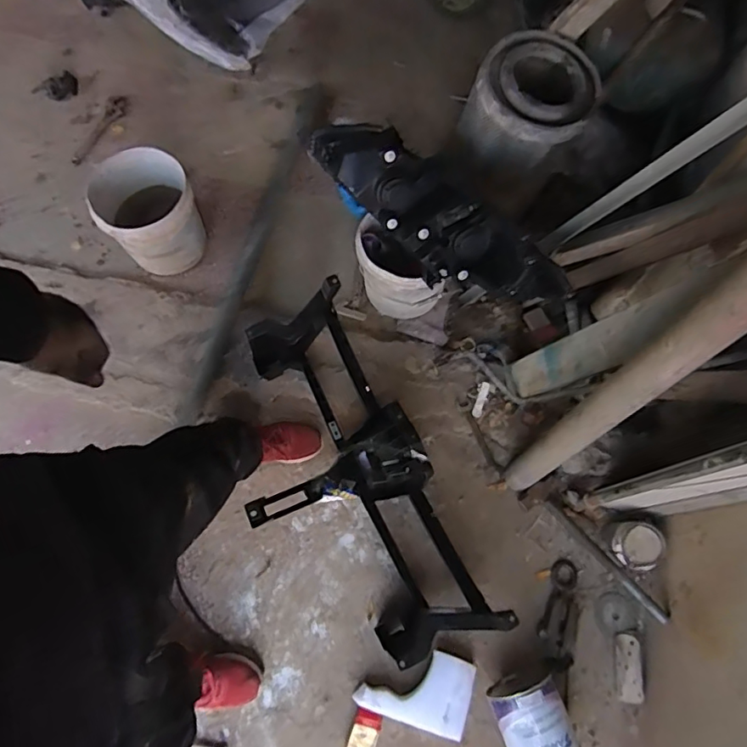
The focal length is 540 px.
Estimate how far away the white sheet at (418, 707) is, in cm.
122.8
